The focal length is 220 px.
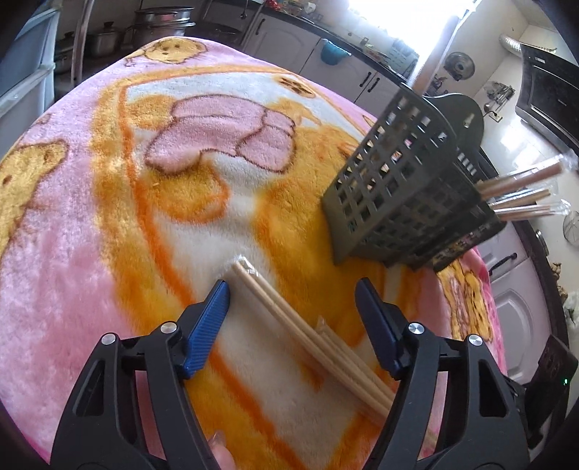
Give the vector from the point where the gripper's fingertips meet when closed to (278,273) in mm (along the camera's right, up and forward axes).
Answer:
(-6, 9, 5)

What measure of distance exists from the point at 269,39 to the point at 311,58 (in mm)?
296

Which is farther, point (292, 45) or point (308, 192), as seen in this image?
point (292, 45)

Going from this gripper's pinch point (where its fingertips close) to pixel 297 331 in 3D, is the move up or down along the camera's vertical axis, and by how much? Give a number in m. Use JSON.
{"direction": "down", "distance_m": 0.021}

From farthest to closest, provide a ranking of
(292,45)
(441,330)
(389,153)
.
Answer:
(292,45) → (441,330) → (389,153)

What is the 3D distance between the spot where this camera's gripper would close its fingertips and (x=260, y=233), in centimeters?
4.1

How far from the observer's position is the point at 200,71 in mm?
252

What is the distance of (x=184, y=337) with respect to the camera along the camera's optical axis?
0.233ft

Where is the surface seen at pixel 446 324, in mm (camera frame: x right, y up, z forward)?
(178, -106, 190)

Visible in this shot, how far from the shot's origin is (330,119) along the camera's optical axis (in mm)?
332

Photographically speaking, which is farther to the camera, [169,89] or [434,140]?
[169,89]

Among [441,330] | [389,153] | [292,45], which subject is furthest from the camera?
[292,45]

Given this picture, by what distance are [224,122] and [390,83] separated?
142.0 cm

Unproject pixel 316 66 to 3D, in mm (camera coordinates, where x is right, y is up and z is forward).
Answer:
(171, 1033, 1117)

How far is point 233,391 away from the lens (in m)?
0.09

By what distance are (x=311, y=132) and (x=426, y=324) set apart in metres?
0.26

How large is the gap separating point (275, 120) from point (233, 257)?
0.19 m

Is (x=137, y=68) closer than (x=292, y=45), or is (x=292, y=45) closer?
(x=137, y=68)

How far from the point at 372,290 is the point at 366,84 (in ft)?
4.88

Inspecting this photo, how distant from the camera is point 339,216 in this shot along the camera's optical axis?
6.71 inches

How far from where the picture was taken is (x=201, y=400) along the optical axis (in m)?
0.08

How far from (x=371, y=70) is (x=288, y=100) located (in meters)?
1.22

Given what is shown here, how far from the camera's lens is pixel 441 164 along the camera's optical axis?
0.301 ft

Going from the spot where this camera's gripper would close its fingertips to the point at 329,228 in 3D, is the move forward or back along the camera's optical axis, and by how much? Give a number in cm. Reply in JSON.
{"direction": "forward", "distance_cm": 4.8}

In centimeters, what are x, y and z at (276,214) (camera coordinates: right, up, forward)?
(-0.9, 1.2, 16.1)

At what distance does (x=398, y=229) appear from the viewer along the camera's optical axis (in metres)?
0.14

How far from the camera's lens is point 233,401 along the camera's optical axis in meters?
0.08
